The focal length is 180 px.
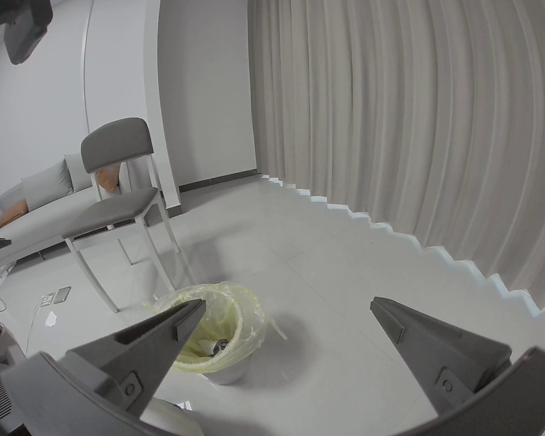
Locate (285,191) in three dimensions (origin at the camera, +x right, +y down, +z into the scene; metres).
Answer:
(0.137, -0.286, 1.900)

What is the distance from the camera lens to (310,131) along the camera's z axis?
136.0cm

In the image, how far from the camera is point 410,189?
837mm

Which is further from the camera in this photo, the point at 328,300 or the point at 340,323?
the point at 328,300

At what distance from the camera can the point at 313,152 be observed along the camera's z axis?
4.732 feet

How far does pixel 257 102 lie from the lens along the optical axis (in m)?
2.014

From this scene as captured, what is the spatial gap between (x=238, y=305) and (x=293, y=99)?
1731mm

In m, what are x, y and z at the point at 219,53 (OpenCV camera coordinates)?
(-0.696, -2.028, 1.682)

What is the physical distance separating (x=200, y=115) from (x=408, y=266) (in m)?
2.467

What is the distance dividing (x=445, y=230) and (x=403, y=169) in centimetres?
42.6

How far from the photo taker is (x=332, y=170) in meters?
1.323

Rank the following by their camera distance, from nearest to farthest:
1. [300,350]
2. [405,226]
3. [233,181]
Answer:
[300,350] < [405,226] < [233,181]

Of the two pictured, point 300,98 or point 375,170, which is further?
point 300,98

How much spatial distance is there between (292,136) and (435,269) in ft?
5.250

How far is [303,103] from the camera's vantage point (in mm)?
1403

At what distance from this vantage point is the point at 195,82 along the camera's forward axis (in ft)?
5.664

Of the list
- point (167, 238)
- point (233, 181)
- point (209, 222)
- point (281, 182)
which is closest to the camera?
point (167, 238)

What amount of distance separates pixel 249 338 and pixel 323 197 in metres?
1.398

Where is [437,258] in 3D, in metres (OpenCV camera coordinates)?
(0.906, 0.234, 0.737)

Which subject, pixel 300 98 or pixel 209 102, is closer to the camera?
pixel 300 98

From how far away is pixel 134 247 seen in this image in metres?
1.113

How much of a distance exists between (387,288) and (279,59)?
83.59 inches

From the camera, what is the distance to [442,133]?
0.597 metres
